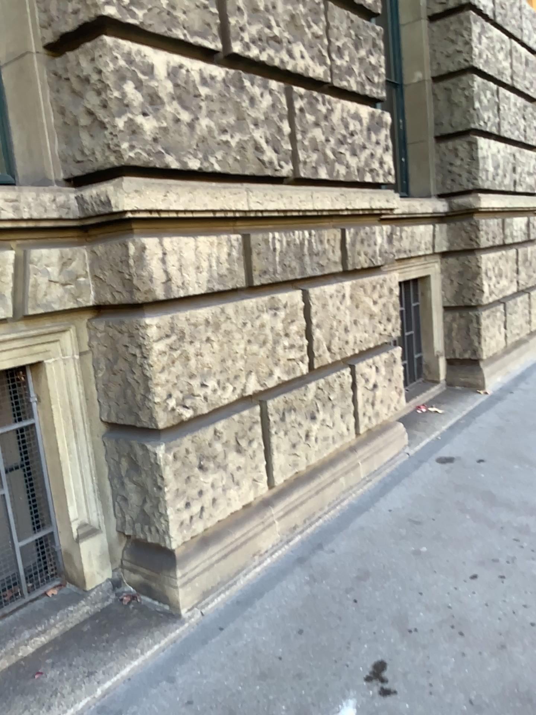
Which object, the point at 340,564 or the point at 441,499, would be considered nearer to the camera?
the point at 340,564

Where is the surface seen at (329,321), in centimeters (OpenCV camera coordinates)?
(35, -16, 331)

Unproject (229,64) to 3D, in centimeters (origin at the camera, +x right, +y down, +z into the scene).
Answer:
(-17, -127, 262)

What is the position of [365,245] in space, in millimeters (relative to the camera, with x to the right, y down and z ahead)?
(624, -654, 3711)

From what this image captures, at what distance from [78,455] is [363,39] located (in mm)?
2906

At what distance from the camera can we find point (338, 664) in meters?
2.15

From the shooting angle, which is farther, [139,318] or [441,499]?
[441,499]

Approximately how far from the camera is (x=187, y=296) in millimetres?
2566

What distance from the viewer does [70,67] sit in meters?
2.27

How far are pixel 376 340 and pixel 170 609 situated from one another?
2039 millimetres

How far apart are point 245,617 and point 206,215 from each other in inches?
67.3

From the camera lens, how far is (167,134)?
7.69 ft

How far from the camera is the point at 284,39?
2.94 meters

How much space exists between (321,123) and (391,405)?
182cm

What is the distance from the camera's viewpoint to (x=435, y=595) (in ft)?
8.25

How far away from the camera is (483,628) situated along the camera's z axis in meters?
2.29

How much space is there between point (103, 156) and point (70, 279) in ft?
1.61

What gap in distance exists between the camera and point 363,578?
8.80 feet

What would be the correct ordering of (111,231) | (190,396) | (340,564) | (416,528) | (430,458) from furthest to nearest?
(430,458) > (416,528) > (340,564) > (190,396) > (111,231)

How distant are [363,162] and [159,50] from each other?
1594 mm

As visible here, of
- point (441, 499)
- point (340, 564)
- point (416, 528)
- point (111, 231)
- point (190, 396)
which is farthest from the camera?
point (441, 499)

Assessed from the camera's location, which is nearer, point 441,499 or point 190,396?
point 190,396

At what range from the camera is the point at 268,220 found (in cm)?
289
